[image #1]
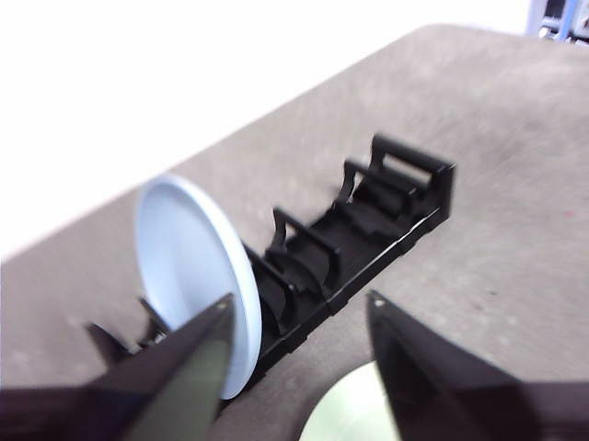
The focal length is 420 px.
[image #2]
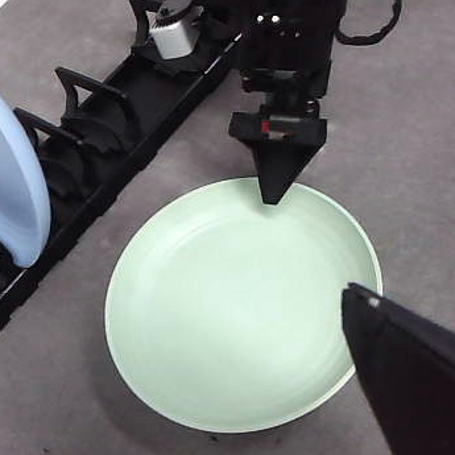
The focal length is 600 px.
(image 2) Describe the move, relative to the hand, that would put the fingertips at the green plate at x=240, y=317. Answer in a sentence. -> To touch the green plate at x=240, y=317, the robot must shift its gripper 7.1 centimeters to the right, 17.4 centimeters down and 26.5 centimeters forward.
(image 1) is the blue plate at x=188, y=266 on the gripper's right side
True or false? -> False
